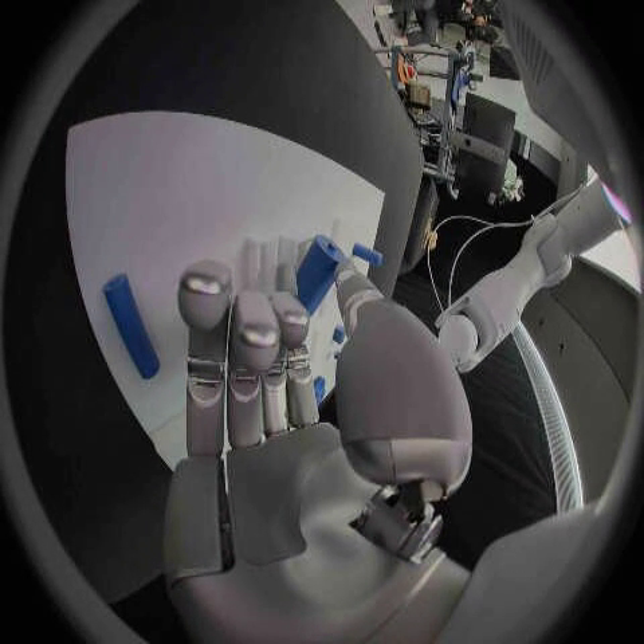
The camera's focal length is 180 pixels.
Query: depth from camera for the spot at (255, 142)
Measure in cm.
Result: around 9.8 centimeters
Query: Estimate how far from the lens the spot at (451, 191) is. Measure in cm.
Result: around 79.3 centimeters
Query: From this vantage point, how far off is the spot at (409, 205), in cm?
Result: around 48.8 centimeters
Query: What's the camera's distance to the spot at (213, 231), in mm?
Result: around 102 millimeters
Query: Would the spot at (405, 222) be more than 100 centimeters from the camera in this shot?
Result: no
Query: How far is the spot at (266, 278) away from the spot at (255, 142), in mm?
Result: around 90 millimeters
